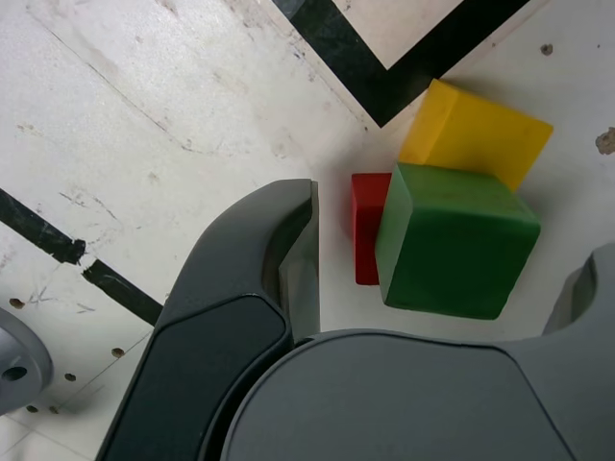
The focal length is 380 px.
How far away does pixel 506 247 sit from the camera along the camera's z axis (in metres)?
0.119

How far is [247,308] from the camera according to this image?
0.075 metres

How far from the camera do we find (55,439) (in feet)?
1.037

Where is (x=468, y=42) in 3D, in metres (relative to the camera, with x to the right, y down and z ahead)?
(0.070, -0.081, 0.160)

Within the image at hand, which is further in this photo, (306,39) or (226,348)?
(306,39)

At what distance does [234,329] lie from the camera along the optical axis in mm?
71

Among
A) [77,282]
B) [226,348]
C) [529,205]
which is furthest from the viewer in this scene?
[77,282]

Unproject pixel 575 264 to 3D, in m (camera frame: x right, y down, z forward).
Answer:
(0.150, 0.019, 0.206)

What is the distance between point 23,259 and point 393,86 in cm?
23.6

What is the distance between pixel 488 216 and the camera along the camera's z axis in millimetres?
115

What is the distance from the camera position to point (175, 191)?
0.201 meters

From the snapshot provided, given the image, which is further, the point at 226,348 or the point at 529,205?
the point at 529,205

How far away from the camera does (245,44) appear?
6.50 inches

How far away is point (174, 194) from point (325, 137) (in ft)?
0.284

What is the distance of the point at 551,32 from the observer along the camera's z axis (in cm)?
15.6

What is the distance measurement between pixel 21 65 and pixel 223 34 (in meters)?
0.098

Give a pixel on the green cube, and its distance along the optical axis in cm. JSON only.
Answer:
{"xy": [456, 245], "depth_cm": 11.9}

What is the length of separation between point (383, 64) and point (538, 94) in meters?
0.071

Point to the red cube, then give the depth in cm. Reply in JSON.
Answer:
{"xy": [366, 226], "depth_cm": 16.3}
